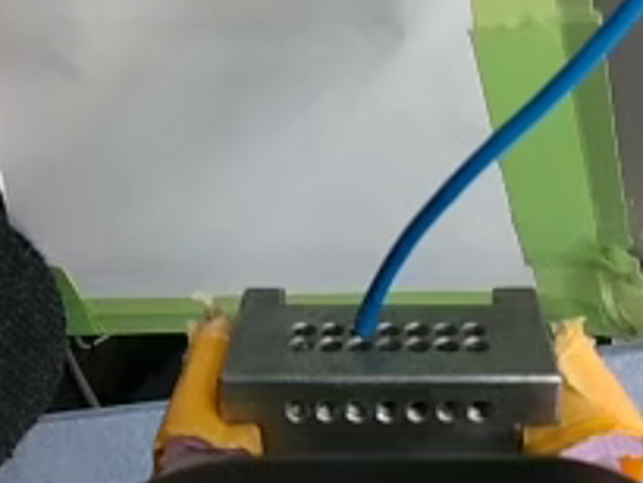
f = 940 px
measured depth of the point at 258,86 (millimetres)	371
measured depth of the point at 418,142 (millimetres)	360
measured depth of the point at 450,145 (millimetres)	356
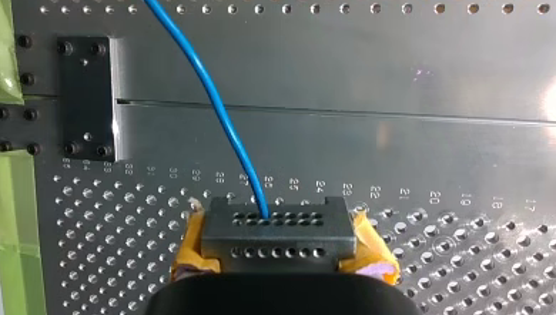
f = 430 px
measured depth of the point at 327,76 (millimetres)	305
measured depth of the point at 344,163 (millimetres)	313
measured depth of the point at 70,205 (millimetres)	376
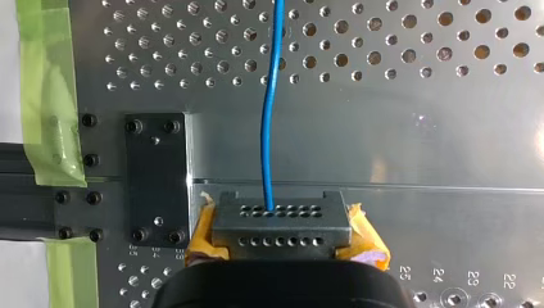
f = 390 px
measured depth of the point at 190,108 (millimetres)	275
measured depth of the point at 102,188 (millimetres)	302
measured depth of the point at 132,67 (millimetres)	283
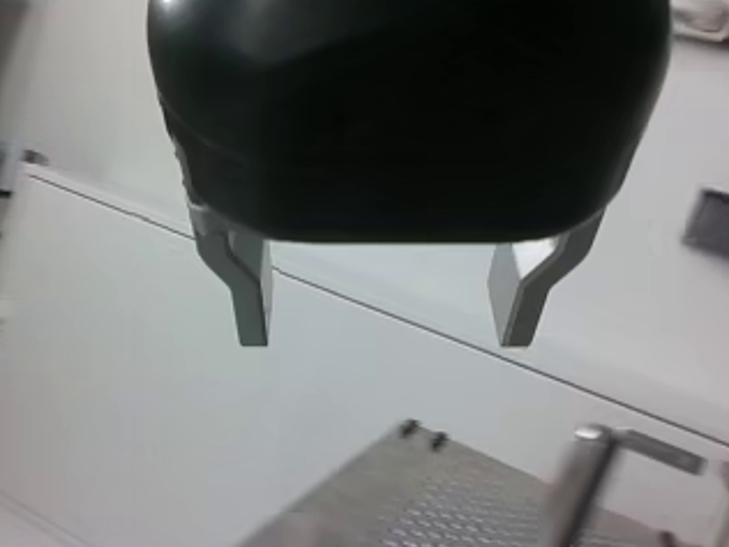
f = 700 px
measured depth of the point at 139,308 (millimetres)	1339
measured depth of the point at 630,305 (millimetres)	1302
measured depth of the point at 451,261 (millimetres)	1269
